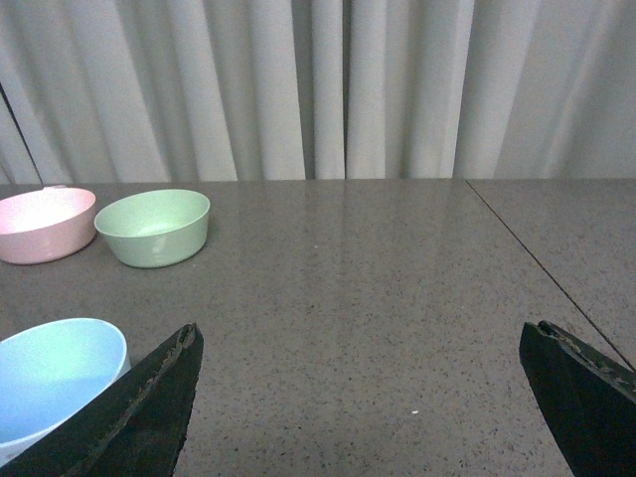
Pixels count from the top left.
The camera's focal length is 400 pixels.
The camera's distance to the spot at pixel <93, 32> comes out to 20.6 inches.
Ranking the spot at pixel <516, 318> and the spot at pixel <481, 389> by depth, the farther comes out as the spot at pixel <516, 318>.
A straight line from the spot at pixel <516, 318> to the spot at pixel <142, 323> would be 12.6 inches long.
From the look of it, the spot at pixel <575, 153> is 26.4 inches from the camera.
The straight-line distance between the spot at pixel <93, 32> and the spot at pixel <481, 389> is 24.3 inches.
